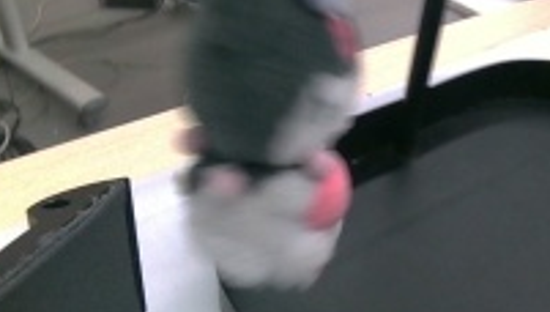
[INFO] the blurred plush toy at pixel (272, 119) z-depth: 174mm.
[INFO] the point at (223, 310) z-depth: 230mm.
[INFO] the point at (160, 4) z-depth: 2194mm.
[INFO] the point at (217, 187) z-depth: 185mm.
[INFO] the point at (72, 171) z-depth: 362mm.
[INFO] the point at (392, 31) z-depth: 2053mm.
